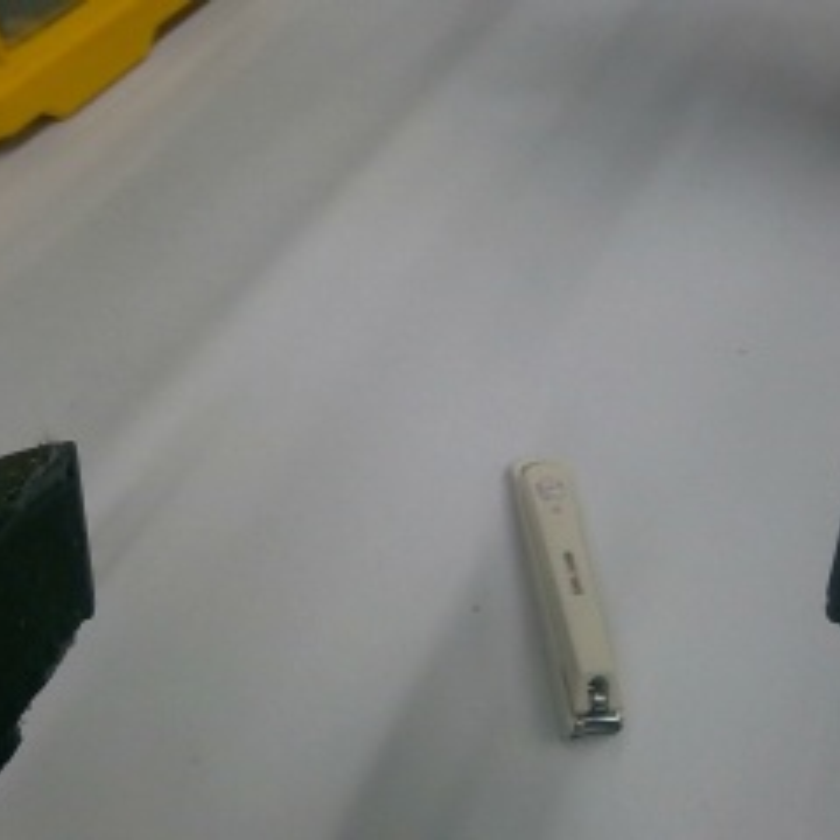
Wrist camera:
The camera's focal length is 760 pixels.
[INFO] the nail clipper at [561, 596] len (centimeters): 7.0
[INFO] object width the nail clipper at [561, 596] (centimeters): 1.3
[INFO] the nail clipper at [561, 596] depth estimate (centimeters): 17.8
